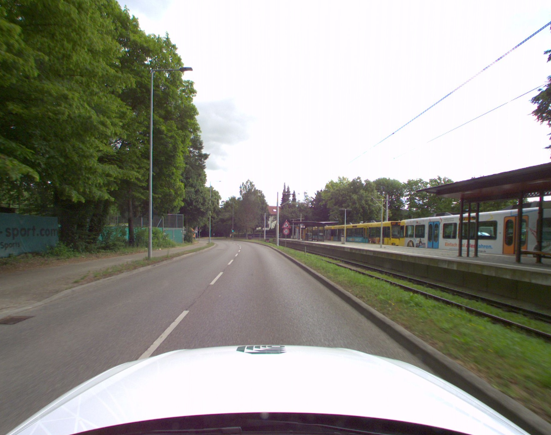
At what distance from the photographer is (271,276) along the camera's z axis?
10.5m

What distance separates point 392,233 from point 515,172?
74.7 ft

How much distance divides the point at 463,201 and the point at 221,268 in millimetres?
12405

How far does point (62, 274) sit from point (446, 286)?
13951mm

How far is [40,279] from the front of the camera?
8.55 metres

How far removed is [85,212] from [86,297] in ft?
38.8

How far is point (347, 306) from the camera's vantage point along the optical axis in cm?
615

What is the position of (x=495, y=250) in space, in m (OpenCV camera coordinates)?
(12.56, 1.90, 17.82)

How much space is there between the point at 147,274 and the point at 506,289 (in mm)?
13078

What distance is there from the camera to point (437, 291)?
10.9 metres

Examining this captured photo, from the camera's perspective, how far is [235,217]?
233 feet

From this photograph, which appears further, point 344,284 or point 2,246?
point 2,246

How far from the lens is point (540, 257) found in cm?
1405

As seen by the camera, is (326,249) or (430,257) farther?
(326,249)

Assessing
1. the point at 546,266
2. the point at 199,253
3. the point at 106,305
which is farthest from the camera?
the point at 199,253

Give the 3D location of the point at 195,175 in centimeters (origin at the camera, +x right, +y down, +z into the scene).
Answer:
(-1179, -598, 4245)

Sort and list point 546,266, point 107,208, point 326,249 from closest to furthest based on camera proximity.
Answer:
point 546,266 < point 107,208 < point 326,249

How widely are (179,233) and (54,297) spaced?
33362mm

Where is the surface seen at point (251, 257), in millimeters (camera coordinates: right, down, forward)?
(-1700, 2672, 19665)

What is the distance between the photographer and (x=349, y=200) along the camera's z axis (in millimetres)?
66071

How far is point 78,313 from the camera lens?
5530mm

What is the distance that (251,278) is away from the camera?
10.1 meters

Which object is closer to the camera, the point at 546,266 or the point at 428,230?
the point at 546,266
